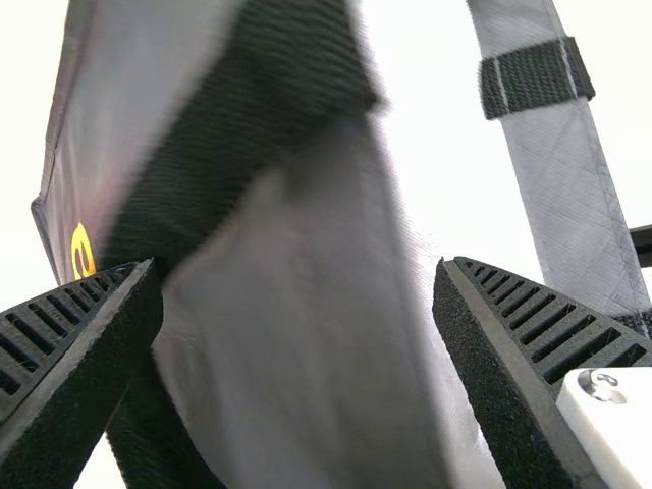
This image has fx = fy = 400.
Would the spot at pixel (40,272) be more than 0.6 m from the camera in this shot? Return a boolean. false
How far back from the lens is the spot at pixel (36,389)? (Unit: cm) 6.6 cm
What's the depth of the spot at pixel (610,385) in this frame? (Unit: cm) 6.0 cm
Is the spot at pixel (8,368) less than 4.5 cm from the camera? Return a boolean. false
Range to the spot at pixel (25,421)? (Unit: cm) 6.1 cm
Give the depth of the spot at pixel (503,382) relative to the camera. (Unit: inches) 2.8 in
